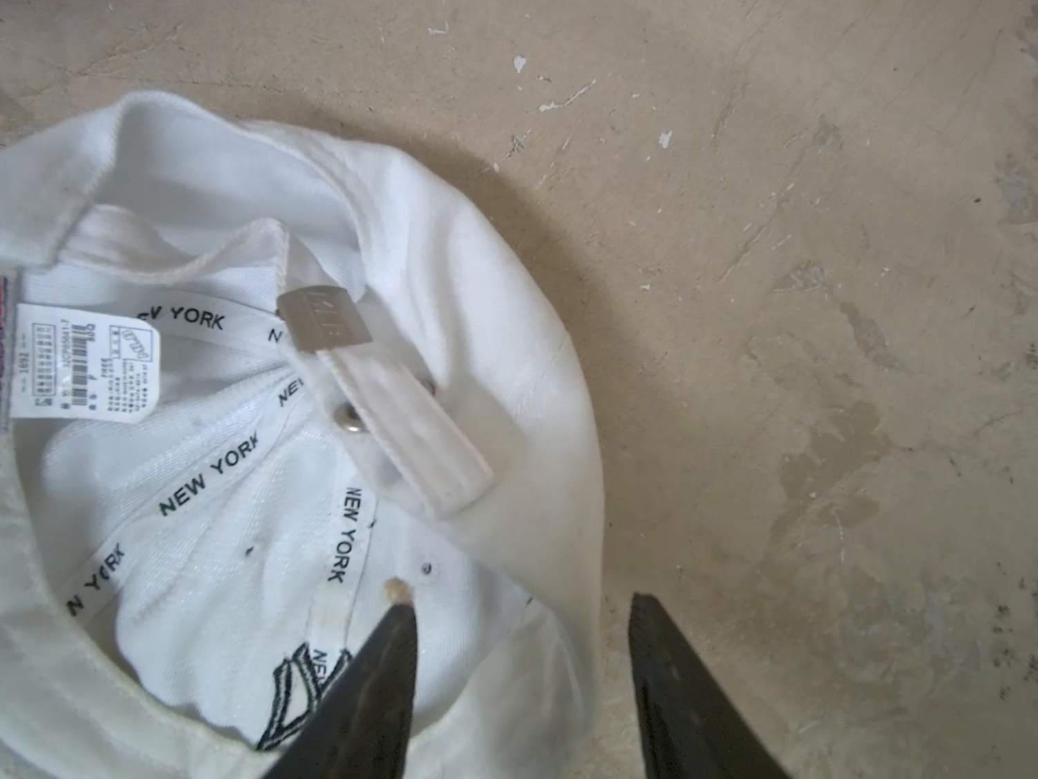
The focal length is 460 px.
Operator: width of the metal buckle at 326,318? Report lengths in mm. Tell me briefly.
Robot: It measures about 18 millimetres.
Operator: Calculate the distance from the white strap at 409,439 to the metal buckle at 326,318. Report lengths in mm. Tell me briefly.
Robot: I get 41 millimetres.
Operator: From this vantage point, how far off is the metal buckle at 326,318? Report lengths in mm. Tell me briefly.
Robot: 124 millimetres.
